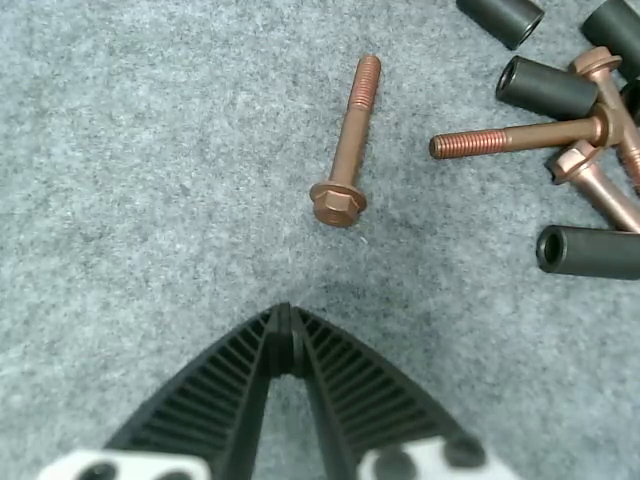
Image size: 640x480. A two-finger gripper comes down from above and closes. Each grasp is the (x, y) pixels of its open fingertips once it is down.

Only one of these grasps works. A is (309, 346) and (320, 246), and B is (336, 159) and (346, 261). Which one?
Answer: B

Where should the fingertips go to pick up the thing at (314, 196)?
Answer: [[322, 252], [343, 171]]

